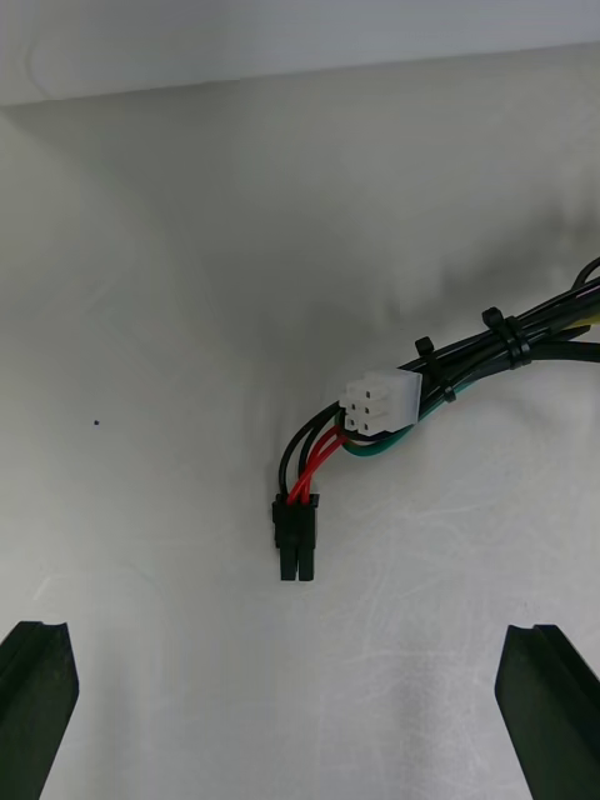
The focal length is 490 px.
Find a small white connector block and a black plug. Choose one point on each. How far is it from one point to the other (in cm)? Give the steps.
Small white connector block: at (390, 401), depth ≈ 12.3 cm
Black plug: at (294, 531), depth ≈ 15.3 cm
Difference in the image plane ≈ 4.7 cm
Depth difference = 15.3 - 12.3 = 3.0 cm
Total distance = sqrt(difference in the image plane^2 + depth difference^2) = sqrt(4.7^2 + 3.0^2) = 5.6 cm
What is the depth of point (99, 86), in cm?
15.3
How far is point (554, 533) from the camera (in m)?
0.158
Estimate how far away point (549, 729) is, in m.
0.084
